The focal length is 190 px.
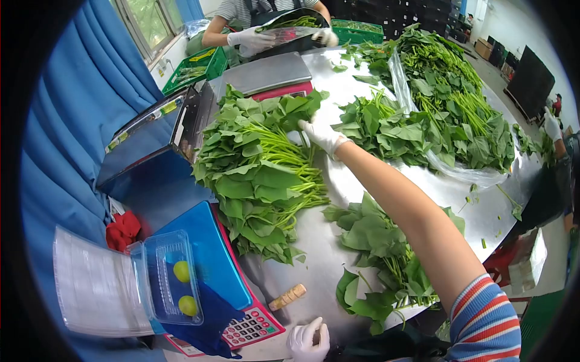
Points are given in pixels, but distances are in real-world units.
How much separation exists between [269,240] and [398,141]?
388mm

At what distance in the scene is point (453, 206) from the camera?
37.5 centimetres

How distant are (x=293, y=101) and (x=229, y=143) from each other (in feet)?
0.56

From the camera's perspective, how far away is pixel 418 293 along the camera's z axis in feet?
0.86

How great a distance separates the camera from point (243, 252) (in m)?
0.37

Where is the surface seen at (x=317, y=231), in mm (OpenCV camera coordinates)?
(30, 105, 399)

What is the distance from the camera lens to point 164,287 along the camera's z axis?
0.838 ft

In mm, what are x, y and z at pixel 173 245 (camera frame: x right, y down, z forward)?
(-261, 124, 291)

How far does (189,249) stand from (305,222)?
10.03 inches

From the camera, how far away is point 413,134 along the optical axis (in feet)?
1.27

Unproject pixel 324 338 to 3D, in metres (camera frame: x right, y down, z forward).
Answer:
(0.040, 0.299, 0.263)

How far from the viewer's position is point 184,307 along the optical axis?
211 millimetres

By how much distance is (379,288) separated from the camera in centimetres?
32.6

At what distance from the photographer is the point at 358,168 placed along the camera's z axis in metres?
0.31

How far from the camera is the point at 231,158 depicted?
319 millimetres

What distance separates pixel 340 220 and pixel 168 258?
1.235 feet

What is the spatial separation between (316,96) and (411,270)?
1.442 ft
